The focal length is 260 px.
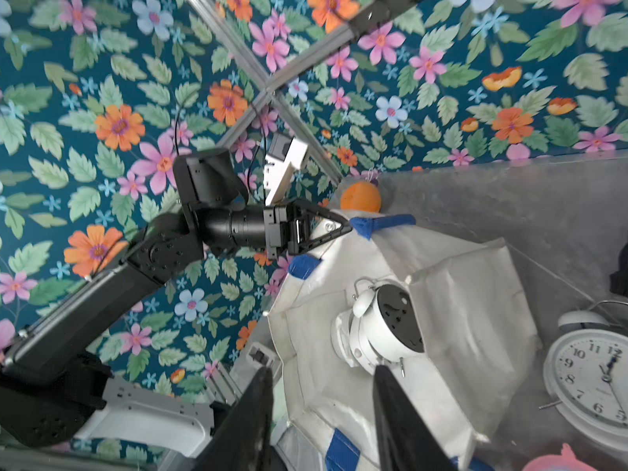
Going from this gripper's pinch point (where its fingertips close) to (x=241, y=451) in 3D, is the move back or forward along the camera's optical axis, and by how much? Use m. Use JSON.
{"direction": "back", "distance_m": 0.034}

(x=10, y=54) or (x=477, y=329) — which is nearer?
(x=477, y=329)

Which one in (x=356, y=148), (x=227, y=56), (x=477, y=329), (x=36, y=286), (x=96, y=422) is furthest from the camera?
(x=356, y=148)

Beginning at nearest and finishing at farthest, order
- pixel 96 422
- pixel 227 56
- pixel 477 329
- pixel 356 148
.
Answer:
pixel 477 329, pixel 96 422, pixel 227 56, pixel 356 148

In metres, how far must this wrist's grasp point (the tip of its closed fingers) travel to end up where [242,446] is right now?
0.038

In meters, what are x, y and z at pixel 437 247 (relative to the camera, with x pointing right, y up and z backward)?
(0.153, -0.014, -0.326)

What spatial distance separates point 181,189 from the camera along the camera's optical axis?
33.9cm

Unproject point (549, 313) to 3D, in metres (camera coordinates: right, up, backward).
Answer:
(0.352, -0.108, -0.395)

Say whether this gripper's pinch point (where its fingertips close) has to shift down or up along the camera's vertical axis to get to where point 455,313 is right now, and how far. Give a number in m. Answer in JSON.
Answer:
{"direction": "down", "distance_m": 0.032}

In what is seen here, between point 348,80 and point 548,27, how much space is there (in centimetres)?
38.4

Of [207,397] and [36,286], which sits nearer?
[36,286]

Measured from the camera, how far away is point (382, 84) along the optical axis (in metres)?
0.619

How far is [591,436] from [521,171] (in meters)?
0.434

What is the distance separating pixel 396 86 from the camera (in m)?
0.606

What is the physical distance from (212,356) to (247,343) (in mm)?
132

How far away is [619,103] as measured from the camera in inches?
16.16

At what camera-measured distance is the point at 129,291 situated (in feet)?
1.049

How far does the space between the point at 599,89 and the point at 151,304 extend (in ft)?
3.355

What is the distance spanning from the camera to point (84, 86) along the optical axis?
557mm

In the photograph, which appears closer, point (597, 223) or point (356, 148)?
point (597, 223)

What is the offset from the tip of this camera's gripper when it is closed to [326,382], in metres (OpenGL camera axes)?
(0.019, -0.158, -0.308)

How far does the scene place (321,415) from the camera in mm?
356

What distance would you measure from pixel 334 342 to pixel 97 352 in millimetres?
613

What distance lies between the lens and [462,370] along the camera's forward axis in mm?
276

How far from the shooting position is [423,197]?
26.94 inches

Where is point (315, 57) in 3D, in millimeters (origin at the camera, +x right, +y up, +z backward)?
(4, 391, -612)

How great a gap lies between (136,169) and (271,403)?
27.88 inches
